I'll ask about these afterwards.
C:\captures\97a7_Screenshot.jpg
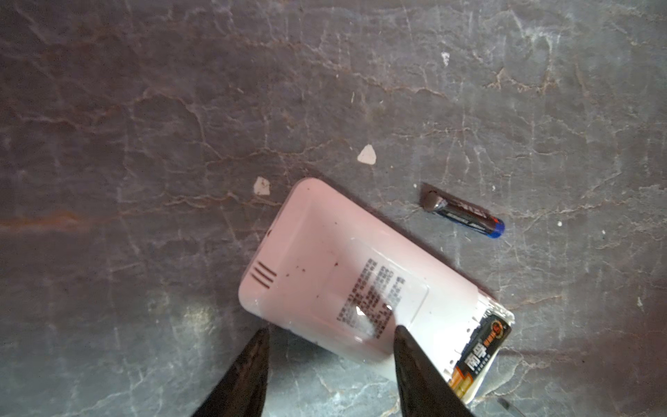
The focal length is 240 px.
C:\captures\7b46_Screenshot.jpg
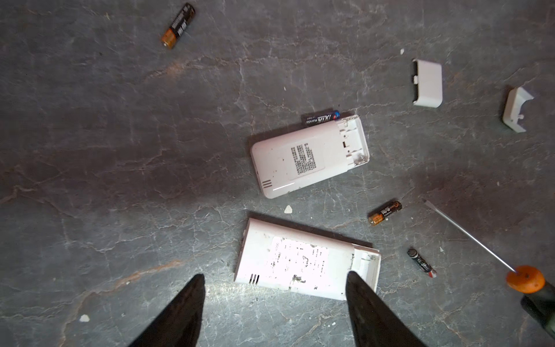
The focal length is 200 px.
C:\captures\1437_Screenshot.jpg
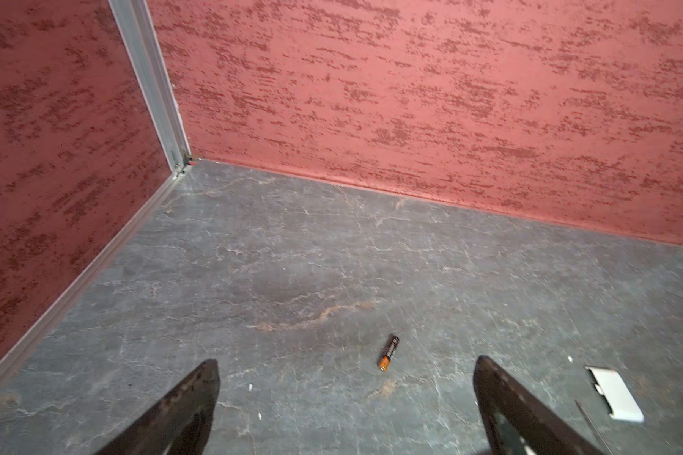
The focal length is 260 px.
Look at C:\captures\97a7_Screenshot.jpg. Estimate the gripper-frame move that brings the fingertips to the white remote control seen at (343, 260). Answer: Right by 0.6cm, up by 3.0cm, forward by 1.1cm
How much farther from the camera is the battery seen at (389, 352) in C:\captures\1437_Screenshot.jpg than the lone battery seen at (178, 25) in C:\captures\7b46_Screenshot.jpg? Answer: 14.3cm
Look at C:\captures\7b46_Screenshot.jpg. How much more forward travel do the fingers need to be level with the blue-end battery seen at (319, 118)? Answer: 15.0cm
